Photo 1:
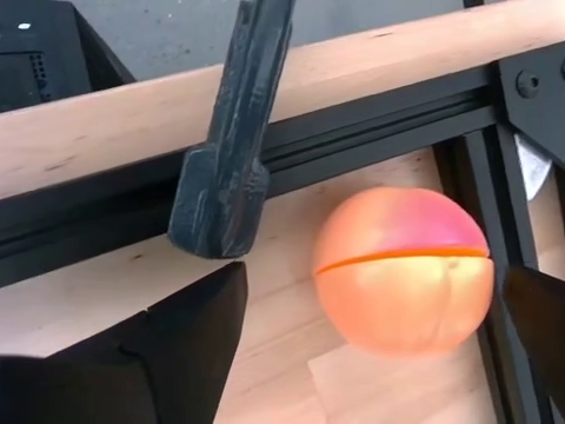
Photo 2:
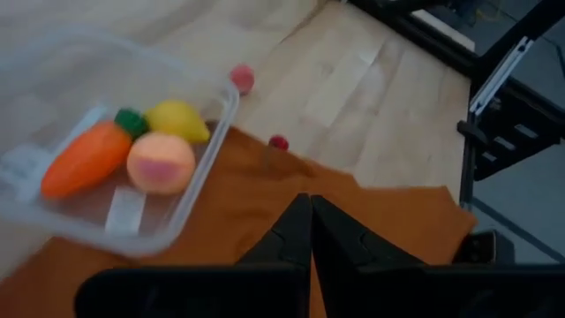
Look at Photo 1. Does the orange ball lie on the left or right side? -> right
